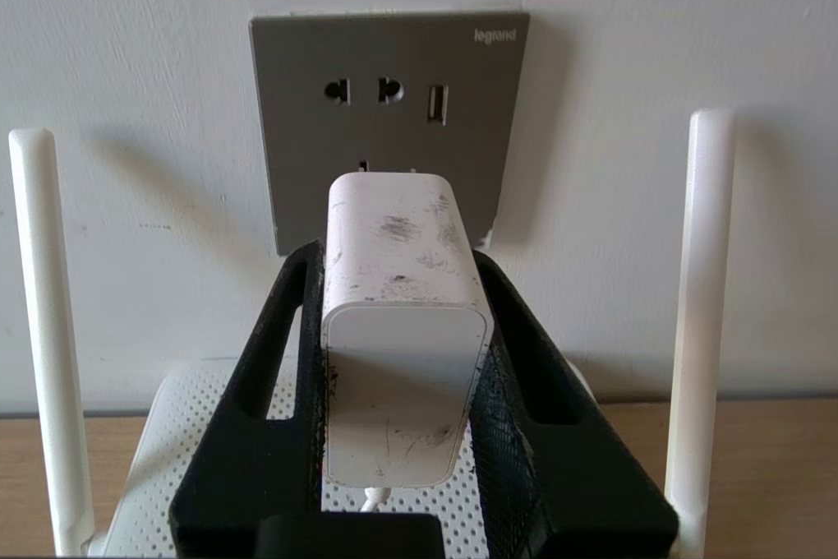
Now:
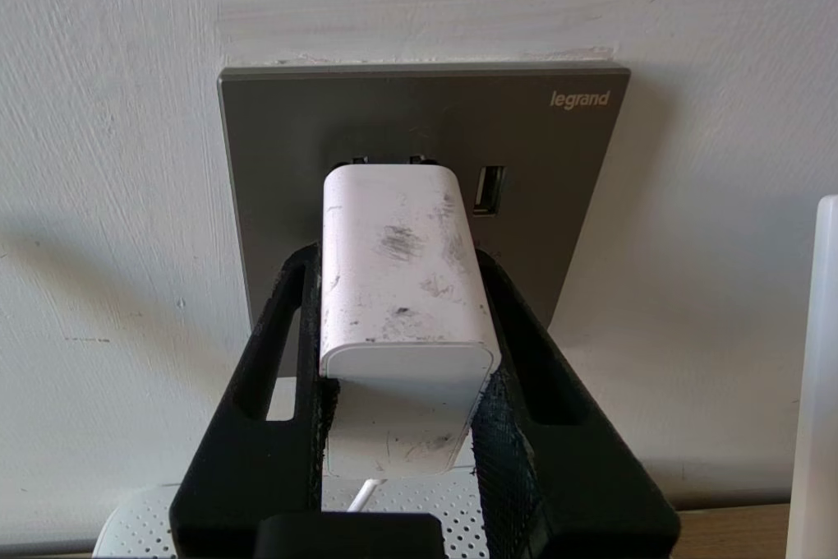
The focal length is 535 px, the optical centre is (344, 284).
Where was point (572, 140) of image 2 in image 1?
[494, 66]
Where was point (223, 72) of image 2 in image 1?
[253, 20]
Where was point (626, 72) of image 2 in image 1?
[527, 15]
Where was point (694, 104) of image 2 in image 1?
[588, 42]
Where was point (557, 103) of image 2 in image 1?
[479, 38]
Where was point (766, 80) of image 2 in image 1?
[640, 23]
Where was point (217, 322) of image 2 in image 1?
[248, 213]
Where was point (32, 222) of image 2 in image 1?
[122, 131]
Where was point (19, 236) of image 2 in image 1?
[113, 142]
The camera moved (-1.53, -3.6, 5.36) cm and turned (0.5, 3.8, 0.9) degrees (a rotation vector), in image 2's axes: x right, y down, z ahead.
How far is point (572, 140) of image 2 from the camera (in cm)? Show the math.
In image 1: (494, 66)
Lens distortion: small
Without the rotation = (494, 66) rotated by (-0.5, -3.8, -0.9) degrees = (453, 73)
Disparity in x = 453 − 572 = -119 px
Pixels from centre = 453 − 344 = 109 px
Depth = (focal length × move right − pixels from centre × move ahead) ÷ disparity = (535 × (-1.53) − 109 × 5.36) ÷ (-119) = (-818.55 − 584.24) ÷ (-119) = -1402.79 ÷ (-119) = 11.8 cm
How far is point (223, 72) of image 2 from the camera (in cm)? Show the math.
In image 1: (253, 20)
Lens distortion: small
Without the rotation = (253, 20) rotated by (-0.5, -3.8, -0.9) degrees = (212, 24)
Disparity in y = 24 − 72 = -48 px
Pixels from centre = 24 − 284 = -260 px
Depth = (focal length × move down − pixels from centre × move ahead) ÷ disparity = (535 × (-3.6) − (-260) × 5.36) ÷ (-48) = (-1926 − (-1393.6)) ÷ (-48) = -532.4 ÷ (-48) = 11.1 cm
